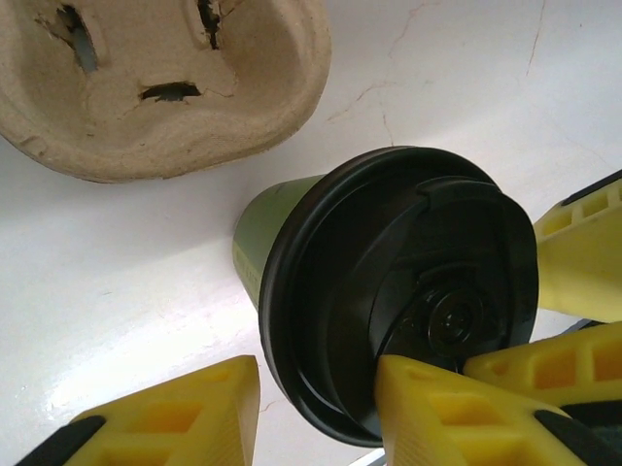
> What forward advance puts the fingertips level with the round black plastic lid seen at (404, 254)? I need it in cm.
Roughly 1.1 cm
> What's the planar correction from the current tool axis to the round black plastic lid seen at (404, 254)? I need it in cm.
Right: 2.1 cm; up: 2.8 cm
> teleop check: sideways distance from claw to the brown pulp cup carrier seen at (121, 89)? I need it in cm.
Left: 7.4 cm
> How much further along its pointing direction must the tool tip go to reach the level of the brown pulp cup carrier seen at (121, 89)? I need it in cm.
Roughly 8.3 cm
